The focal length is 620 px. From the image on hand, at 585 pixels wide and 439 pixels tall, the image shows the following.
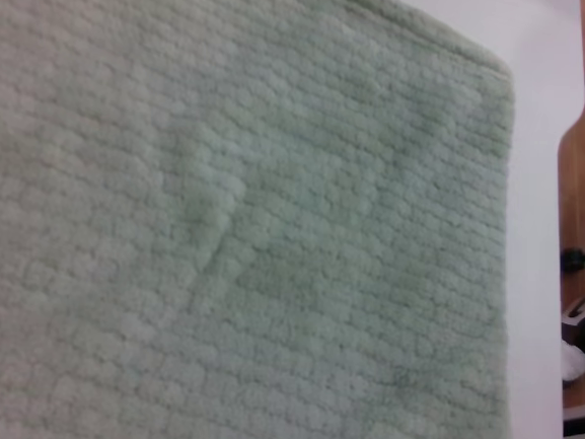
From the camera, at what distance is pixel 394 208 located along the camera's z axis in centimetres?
29.2

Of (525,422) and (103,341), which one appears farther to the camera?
(525,422)

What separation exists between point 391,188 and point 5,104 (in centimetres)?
16.9

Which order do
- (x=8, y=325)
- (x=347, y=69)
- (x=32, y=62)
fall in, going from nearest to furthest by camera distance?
(x=8, y=325) < (x=32, y=62) < (x=347, y=69)

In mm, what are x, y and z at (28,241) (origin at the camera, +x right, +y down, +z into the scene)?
(-93, 8, 219)

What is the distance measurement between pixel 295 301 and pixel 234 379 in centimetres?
4.2

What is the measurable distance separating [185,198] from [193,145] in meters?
0.025

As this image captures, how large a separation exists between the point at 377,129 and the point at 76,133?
0.141m

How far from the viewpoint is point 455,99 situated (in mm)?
336

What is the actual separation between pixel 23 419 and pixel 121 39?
0.157 m

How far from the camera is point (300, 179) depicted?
274 mm

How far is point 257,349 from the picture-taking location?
0.797ft

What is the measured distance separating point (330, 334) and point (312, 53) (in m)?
0.139

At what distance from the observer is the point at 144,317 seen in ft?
0.750

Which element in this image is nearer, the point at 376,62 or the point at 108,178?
the point at 108,178

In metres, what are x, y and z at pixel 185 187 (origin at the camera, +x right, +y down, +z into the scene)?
(-0.044, -0.013, 0.251)

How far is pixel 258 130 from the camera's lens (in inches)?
10.89

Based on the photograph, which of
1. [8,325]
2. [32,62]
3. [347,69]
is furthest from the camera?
[347,69]

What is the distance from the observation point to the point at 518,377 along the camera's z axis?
29.6 cm

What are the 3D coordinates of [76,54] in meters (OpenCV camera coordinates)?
(-0.089, -0.068, 0.255)

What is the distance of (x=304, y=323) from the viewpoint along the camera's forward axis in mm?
255

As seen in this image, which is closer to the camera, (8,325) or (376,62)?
(8,325)

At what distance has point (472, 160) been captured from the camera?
12.87 inches
